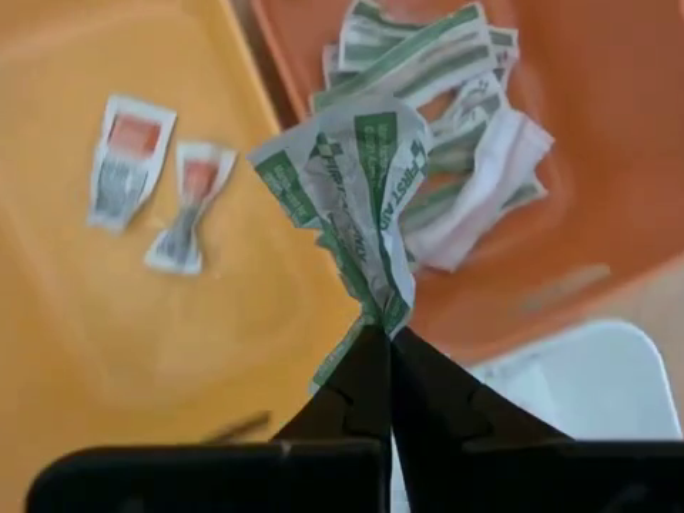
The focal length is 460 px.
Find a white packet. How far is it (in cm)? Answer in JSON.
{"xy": [138, 123], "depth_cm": 21.2}
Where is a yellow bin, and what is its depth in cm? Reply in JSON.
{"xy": [61, 351], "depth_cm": 21.0}
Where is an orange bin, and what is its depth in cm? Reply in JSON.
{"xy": [610, 80], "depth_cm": 19.4}
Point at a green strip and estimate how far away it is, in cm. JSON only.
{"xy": [423, 37], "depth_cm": 20.6}
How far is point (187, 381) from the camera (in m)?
0.220
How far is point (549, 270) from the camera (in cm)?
20.6
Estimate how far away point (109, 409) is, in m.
0.214
